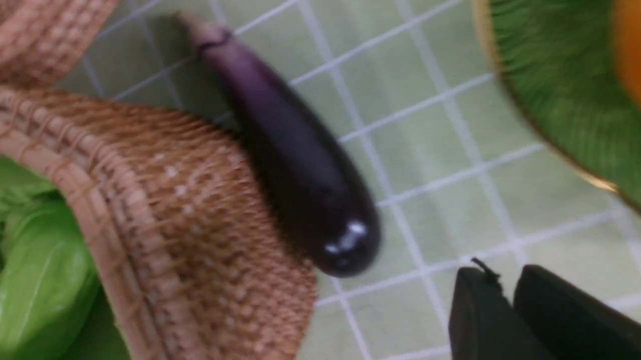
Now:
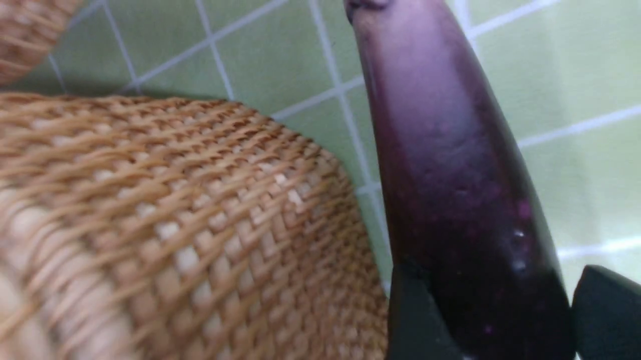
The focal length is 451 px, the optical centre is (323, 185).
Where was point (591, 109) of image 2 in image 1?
[384, 113]
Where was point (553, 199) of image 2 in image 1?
[372, 166]
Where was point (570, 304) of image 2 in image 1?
on the gripper
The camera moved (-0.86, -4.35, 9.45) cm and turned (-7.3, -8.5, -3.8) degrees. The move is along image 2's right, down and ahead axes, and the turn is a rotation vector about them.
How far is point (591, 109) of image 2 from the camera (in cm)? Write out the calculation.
Same point in image 1: (384, 113)
Lens distortion: small
Corrected for the turn = (384, 113) rotated by (7.3, 8.5, 3.8) degrees = (464, 56)
Shift in x = 464 - 591 = -127 px
Pixels from centre = 464 - 323 = 141 px
Depth = (focal length · move right - pixels from centre · move ahead) / shift = (451 · (-0.86) - 141 · 9.45) / (-127) = (-387.86 - 1332.45) / (-127) = -1720.31 / (-127) = 13.5 cm
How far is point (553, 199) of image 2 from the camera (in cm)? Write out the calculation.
Same point in image 1: (372, 166)
Lens distortion: small
Corrected for the turn = (372, 166) rotated by (7.3, 8.5, 3.8) degrees = (446, 112)
Shift in x = 446 - 553 = -107 px
Pixels from centre = 446 - 323 = 123 px
Depth = (focal length · move right - pixels from centre · move ahead) / shift = (451 · (-0.86) - 123 · 9.45) / (-107) = (-387.86 - 1162.35) / (-107) = -1550.21 / (-107) = 14.5 cm
